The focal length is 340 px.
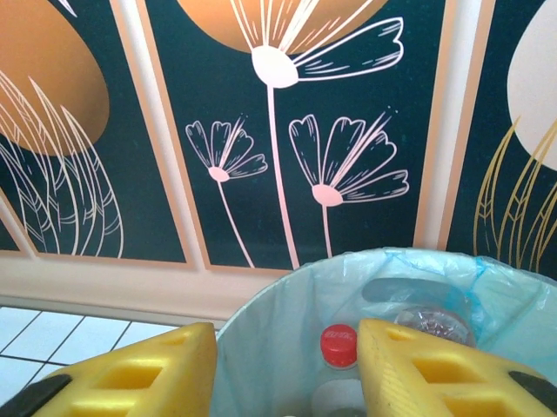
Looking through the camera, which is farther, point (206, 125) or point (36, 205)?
point (36, 205)

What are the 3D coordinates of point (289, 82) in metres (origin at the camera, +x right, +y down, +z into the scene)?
(0.013, -0.146, 0.386)

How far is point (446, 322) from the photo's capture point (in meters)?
0.265

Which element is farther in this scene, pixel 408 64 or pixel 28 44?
pixel 28 44

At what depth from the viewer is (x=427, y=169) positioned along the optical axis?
0.407 m

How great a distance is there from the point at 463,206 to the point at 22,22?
22.92 inches

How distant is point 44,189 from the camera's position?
21.74 inches

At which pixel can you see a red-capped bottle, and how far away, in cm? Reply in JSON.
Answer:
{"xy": [339, 344], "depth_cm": 26.2}

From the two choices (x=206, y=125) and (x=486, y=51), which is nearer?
(x=486, y=51)

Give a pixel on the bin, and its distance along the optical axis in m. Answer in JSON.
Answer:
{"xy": [278, 347], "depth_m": 0.257}

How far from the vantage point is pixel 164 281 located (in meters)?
0.610

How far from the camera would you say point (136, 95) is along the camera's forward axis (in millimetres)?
432

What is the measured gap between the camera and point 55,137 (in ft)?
1.619

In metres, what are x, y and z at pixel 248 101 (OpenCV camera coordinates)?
(-0.035, -0.132, 0.407)

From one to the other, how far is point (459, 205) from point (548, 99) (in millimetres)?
141

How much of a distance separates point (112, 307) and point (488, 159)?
66.4cm

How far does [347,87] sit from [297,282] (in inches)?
9.17

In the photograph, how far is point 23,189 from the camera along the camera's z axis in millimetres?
562

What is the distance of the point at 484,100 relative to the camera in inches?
13.98
